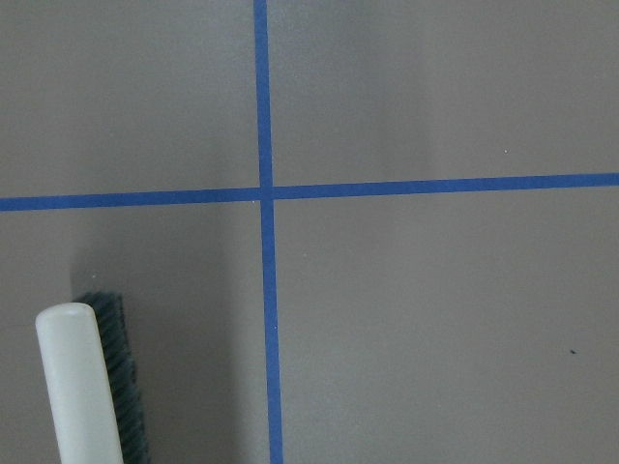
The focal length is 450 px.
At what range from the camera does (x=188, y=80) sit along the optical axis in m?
0.336

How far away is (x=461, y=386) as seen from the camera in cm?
34.0

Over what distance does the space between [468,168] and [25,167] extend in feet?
1.095

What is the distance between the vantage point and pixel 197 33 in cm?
33.6

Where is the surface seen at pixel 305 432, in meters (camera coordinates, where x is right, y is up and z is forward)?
(-0.004, -0.153, 0.338)

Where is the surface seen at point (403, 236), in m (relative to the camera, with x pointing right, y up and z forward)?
(0.071, -0.004, 0.340)

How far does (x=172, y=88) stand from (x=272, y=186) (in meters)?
0.105

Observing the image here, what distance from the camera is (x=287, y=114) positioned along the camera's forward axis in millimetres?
338

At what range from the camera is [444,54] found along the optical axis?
33.9 centimetres

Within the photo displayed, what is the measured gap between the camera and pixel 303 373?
0.338 meters

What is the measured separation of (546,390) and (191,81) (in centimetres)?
35.8

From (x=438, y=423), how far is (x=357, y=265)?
0.445 feet

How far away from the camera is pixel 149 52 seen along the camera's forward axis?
1.102 ft

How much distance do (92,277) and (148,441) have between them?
0.131 meters

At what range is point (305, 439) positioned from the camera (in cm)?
33.8

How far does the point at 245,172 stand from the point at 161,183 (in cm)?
6.4

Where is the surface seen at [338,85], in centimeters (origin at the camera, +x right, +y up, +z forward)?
(2.1, 11.0, 33.8)

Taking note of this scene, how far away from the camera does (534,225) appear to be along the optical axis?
1.118ft
